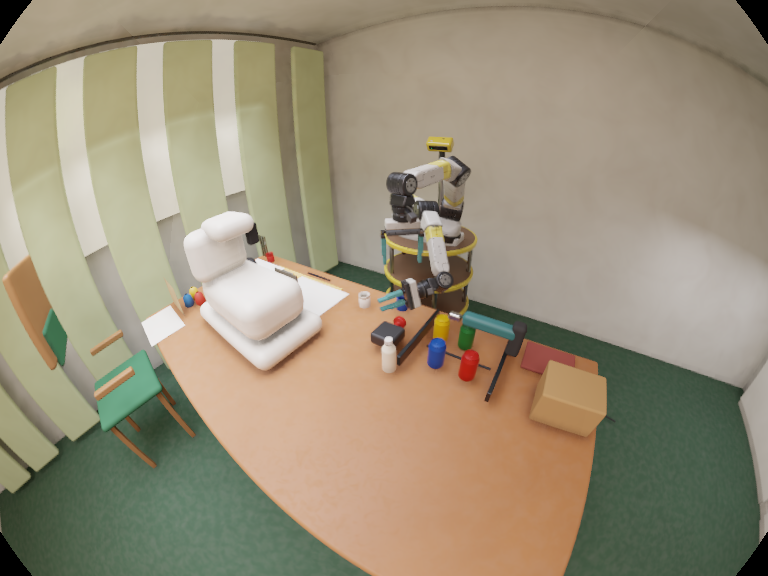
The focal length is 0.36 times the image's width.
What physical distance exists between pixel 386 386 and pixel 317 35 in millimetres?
3117

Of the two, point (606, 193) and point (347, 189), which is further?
point (347, 189)

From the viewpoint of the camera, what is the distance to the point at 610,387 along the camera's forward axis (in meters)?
1.49

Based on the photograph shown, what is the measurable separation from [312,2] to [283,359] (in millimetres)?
2435

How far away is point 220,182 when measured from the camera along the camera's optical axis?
1735 millimetres

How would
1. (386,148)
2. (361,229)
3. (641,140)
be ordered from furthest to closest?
(361,229)
(386,148)
(641,140)

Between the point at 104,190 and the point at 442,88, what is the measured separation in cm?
259.2

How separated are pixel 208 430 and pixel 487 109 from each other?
304.2 centimetres

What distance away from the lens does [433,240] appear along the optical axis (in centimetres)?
109.1

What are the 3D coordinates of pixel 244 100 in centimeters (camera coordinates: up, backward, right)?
(148.5, -161.7, -110.5)

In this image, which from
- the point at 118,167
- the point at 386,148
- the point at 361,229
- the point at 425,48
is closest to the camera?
the point at 118,167

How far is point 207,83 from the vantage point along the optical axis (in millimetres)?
1305

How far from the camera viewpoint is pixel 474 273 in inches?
96.83

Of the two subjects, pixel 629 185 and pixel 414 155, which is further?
pixel 414 155

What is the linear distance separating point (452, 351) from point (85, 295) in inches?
87.29

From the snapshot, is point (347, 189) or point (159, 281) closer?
point (159, 281)

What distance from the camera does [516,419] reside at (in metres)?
0.71

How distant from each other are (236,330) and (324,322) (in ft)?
1.25

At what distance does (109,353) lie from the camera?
121.7 centimetres

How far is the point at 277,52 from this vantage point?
1817mm

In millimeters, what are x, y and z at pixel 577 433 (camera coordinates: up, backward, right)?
(-445, -608, 592)

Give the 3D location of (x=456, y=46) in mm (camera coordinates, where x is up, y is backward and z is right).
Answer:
(1938, -1540, 582)

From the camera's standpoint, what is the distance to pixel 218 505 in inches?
37.25
